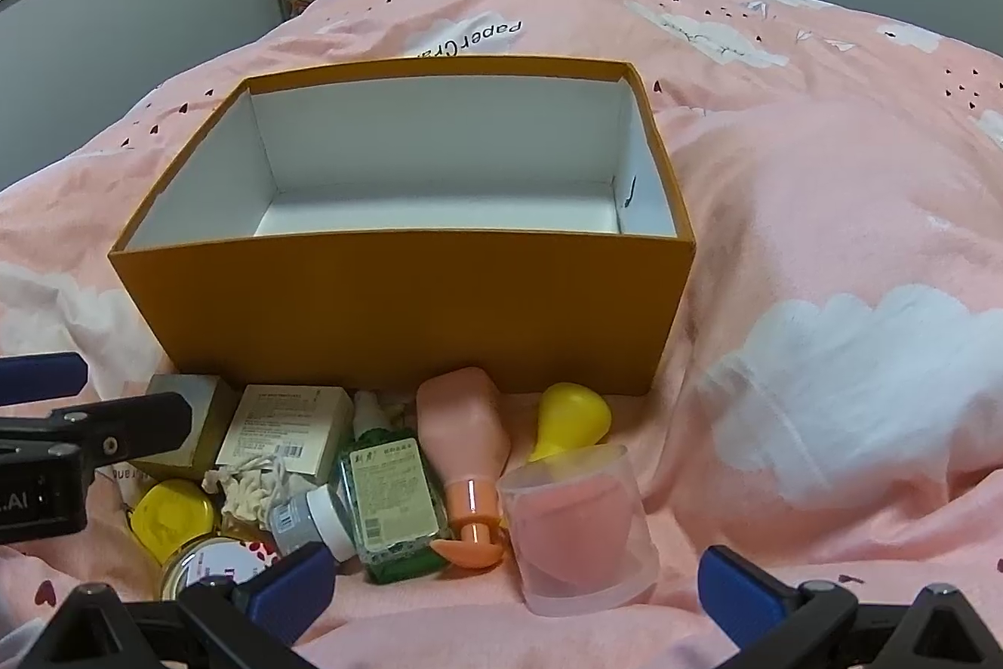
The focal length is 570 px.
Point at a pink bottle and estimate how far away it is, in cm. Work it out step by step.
Pixel: (462, 435)
Opposite edges: (455, 370), (480, 568)
Size in the image = √((480 − 455)² + (568 − 370)²) = 200 px
Real size ≈ 10.3 cm
Depth = focal length × real size ÷ size in the image = 570 × 10.3 ÷ 200 = 29.4 cm
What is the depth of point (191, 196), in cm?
30.3
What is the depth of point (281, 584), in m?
0.098
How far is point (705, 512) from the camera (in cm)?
25.9
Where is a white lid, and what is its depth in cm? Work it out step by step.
Pixel: (340, 531)
Opposite edges: (314, 489), (346, 560)
Size in the image = √((346 − 314)² + (560 − 489)²) = 78 px
Real size ≈ 3.8 cm
Depth = focal length × real size ÷ size in the image = 570 × 3.8 ÷ 78 = 27.8 cm
